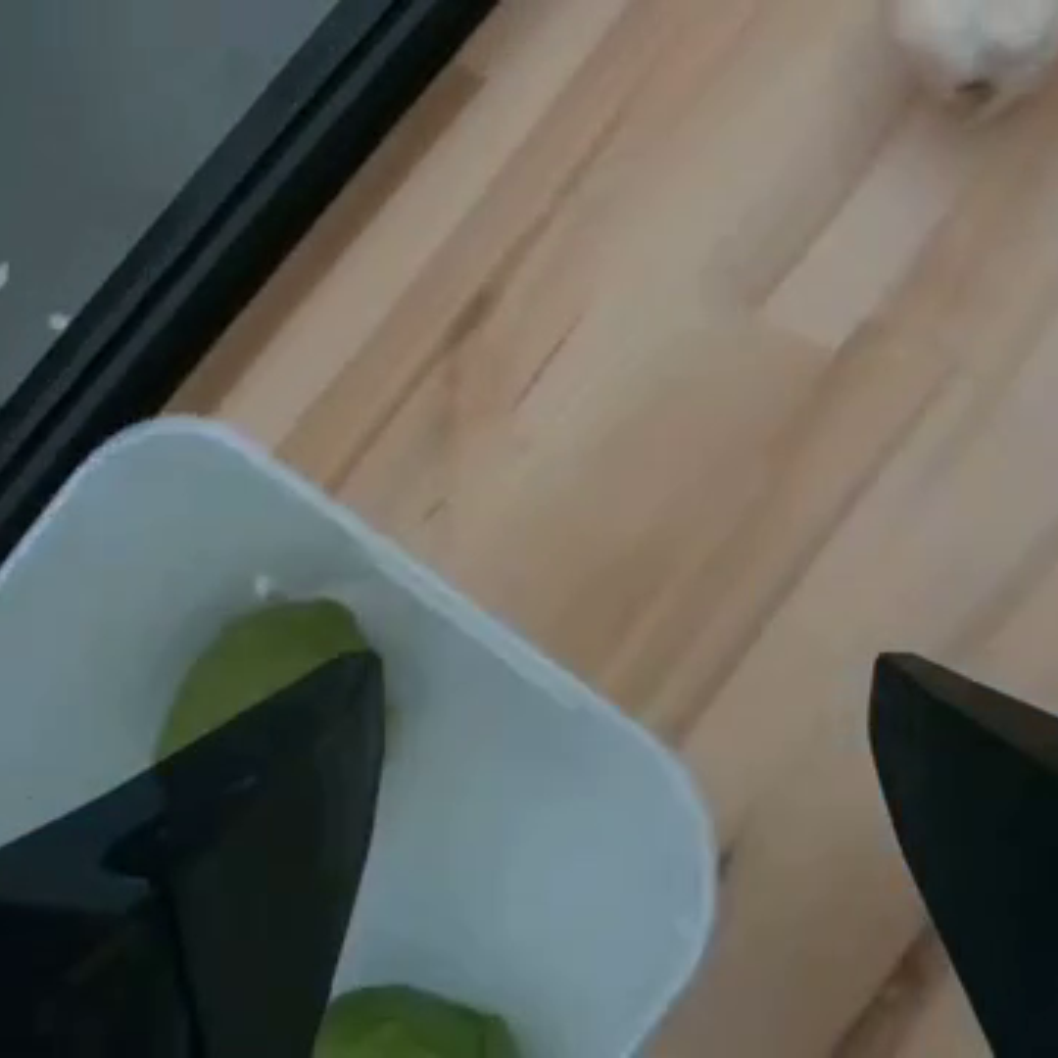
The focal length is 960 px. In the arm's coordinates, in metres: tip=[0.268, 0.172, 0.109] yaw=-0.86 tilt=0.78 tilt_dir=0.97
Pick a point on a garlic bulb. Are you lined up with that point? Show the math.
Garlic bulb: at (971, 69)
Going straight down, the gripper lands at: (729, 814)
Offset right in the picture ≈ 0.070 m
Offset up in the picture ≈ 0.159 m
Picture right, in the arm's axes = (cos(yaw), sin(yaw)) = (cos(-0.86), sin(-0.86)) = (0.652, -0.758)
Picture up, in the arm's axes = (-sin(yaw), cos(yaw)) = (0.758, 0.652)
Move = offset right × picture right + offset up × picture up = 0.070 × (0.652, -0.758) + 0.159 × (0.758, 0.652) = (0.166, 0.051) m
New position = tip + move = (0.268, 0.172) + (0.166, 0.051) = (0.434, 0.223) m
Distance to move = √(0.166² + 0.051²) = 0.174 m
Lined up (within 0.02 m)? 0.174 ≥ 0.02, so no
